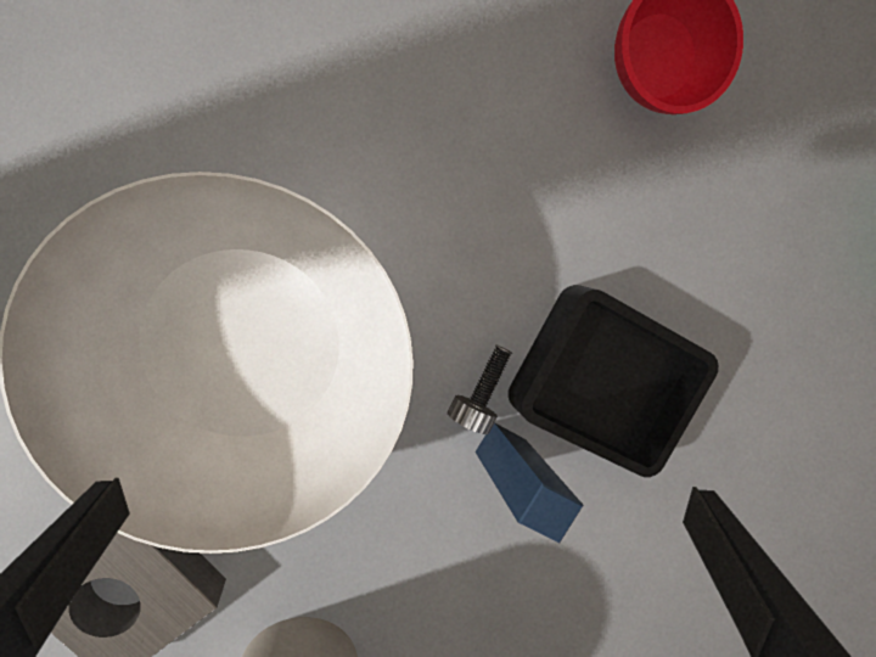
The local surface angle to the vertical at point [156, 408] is 53 degrees.
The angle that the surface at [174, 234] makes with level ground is 45 degrees.
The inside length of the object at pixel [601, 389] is 3 inches.
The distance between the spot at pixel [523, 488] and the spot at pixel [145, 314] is 7 inches.
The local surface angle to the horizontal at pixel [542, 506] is 0 degrees.
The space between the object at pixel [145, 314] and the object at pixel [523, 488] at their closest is 2 inches.
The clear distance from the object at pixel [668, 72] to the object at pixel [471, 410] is 5 inches.
